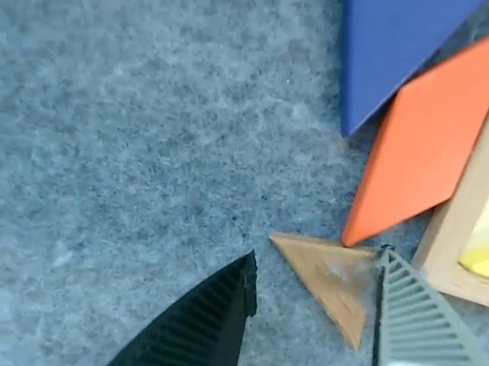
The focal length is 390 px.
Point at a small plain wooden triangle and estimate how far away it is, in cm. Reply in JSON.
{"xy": [333, 280], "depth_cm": 12.7}
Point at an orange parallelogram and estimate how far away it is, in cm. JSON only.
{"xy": [432, 138], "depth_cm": 10.6}
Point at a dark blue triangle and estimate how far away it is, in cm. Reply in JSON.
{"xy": [394, 47], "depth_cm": 10.0}
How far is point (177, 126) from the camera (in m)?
0.12
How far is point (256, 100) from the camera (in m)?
0.11
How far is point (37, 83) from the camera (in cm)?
11.4
